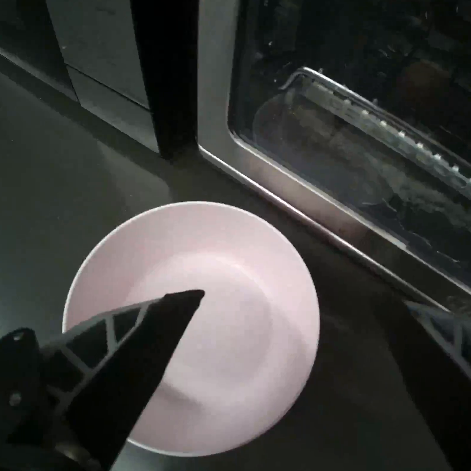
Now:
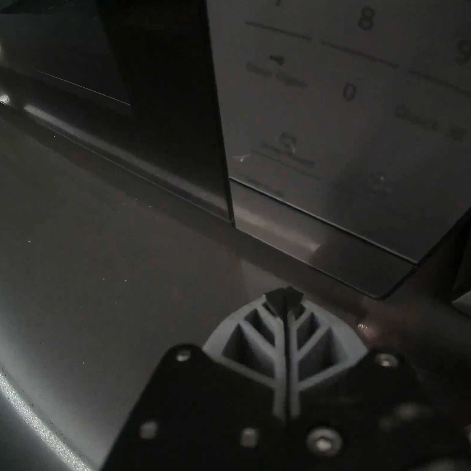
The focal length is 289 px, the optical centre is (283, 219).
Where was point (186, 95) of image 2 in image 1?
[43, 15]
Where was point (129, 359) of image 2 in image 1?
[3, 184]
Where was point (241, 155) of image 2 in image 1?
[67, 46]
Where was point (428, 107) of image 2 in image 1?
[104, 4]
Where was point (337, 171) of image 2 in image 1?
[96, 47]
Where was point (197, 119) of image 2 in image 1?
[49, 27]
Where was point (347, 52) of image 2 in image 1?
out of view
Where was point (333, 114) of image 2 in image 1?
[83, 14]
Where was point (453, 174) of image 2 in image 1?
[126, 38]
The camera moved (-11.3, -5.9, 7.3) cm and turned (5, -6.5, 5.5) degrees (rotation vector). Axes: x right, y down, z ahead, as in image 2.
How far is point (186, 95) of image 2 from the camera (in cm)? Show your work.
Match in image 1: (43, 15)
Lens distortion: too large to triangulate
Depth ~ 9.9 cm
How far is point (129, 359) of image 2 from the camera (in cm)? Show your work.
Match in image 1: (3, 184)
Lens distortion: too large to triangulate
Depth ~ 13.3 cm
